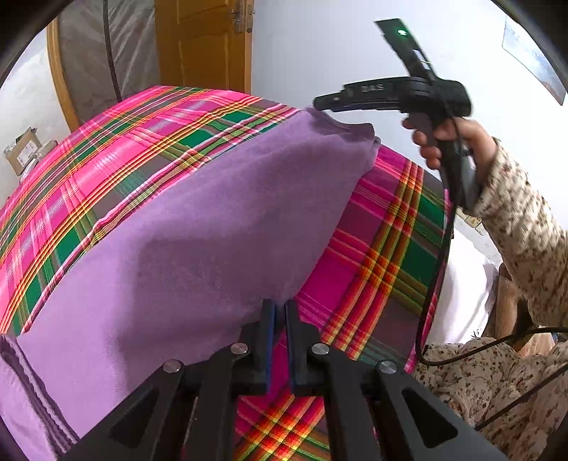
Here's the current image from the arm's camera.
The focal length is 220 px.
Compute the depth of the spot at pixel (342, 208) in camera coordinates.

181 mm.

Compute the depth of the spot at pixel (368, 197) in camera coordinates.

196 mm.

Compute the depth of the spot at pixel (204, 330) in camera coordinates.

117 mm.

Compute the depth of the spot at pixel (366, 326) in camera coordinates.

132 mm.

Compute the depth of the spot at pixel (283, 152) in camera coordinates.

198 mm.

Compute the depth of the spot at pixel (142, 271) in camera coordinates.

126 mm.

